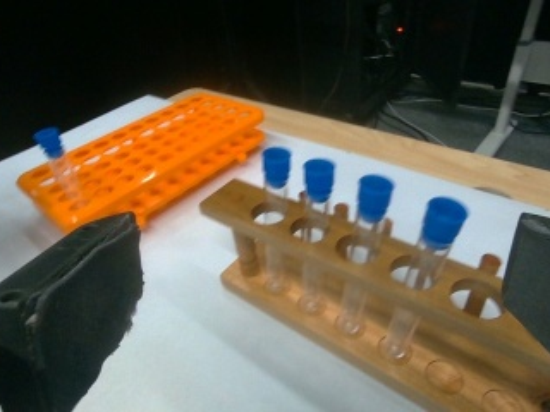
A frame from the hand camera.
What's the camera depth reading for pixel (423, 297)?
167 mm
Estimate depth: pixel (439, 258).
162 mm
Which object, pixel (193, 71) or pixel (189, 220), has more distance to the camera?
Pixel (193, 71)
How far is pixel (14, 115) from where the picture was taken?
1017 mm
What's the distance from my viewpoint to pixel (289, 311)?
253 mm
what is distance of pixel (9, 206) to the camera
419 mm
